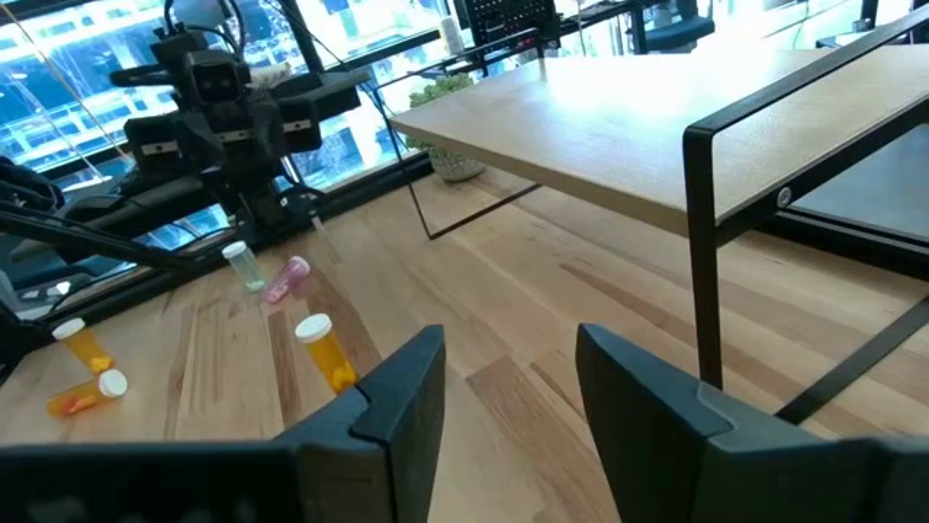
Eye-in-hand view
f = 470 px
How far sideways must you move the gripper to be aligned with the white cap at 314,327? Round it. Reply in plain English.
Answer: Taken left-right from the claw, the white cap at 314,327 is located 13 cm to the left.
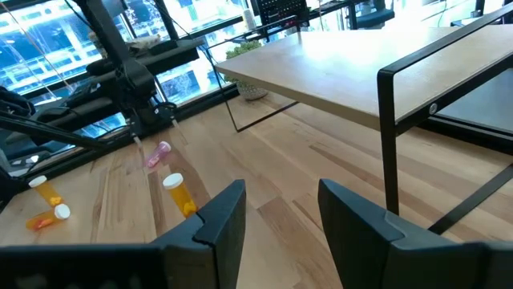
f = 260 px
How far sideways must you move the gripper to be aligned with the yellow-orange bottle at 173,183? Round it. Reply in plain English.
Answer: Taken left-right from the claw, the yellow-orange bottle at 173,183 is located 13 cm to the left.
